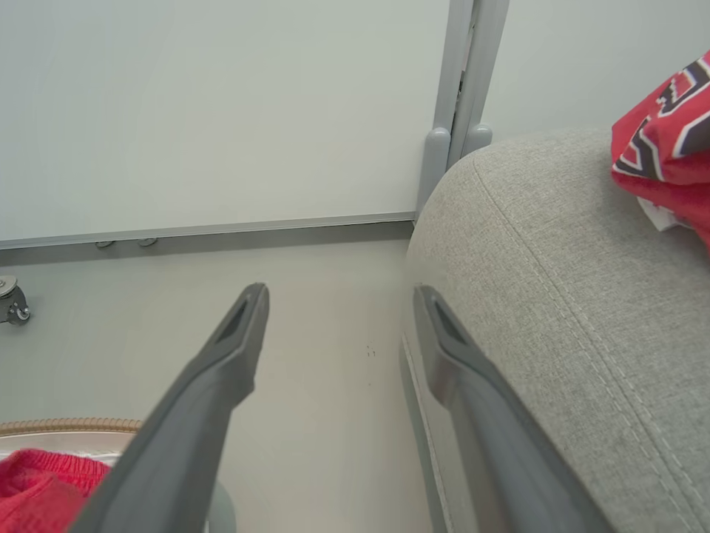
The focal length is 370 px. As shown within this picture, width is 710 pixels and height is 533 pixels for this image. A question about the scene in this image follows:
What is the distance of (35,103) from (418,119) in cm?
60.3

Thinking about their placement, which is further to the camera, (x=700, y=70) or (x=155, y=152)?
(x=155, y=152)

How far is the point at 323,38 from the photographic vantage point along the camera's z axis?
0.528 m

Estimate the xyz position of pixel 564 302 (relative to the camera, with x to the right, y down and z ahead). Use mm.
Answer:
(120, 21, 212)

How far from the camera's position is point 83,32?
0.481 metres

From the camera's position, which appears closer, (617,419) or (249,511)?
(617,419)

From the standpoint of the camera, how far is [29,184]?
23.91 inches

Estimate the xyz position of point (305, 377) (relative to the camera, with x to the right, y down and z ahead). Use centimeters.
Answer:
(-7.7, 17.2, 55.0)

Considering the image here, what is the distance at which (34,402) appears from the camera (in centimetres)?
50.4

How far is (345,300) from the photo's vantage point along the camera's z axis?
0.671 m

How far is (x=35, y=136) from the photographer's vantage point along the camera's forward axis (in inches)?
21.93

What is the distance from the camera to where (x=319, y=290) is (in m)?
0.689

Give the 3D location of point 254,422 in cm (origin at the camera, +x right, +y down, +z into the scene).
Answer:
(-14.2, 22.2, 49.3)

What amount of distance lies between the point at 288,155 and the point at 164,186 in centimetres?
23.4

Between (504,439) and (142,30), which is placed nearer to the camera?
(504,439)

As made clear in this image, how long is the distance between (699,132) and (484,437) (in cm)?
18.0

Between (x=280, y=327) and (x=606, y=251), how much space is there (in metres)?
0.500

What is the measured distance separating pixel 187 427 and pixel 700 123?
223 mm

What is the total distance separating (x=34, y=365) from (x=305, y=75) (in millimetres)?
650

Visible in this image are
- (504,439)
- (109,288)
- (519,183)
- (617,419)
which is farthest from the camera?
(109,288)

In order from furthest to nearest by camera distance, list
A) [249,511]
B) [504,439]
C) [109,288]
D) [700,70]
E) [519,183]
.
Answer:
1. [109,288]
2. [249,511]
3. [519,183]
4. [700,70]
5. [504,439]

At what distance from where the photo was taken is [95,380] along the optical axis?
1.756 ft

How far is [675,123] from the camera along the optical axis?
0.173m
